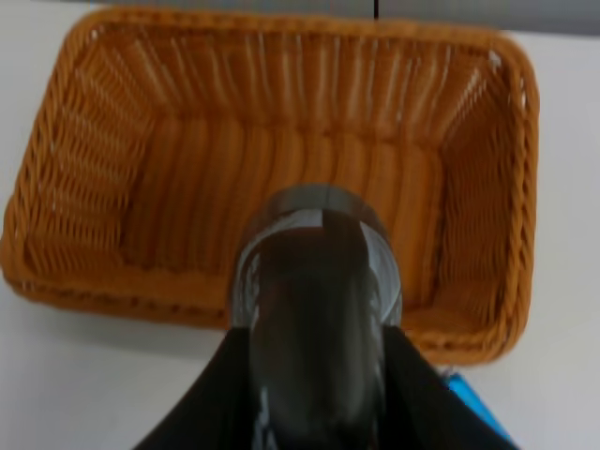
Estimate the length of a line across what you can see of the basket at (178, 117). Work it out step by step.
Real span ≈ 28.7 cm
Edge pixels: (26, 152), (534, 203)
Apparent span = √((534 − 26)² + (203 − 152)²) = 511 px
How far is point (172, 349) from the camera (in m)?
0.383
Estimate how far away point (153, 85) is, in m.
0.410
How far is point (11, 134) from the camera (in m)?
0.441
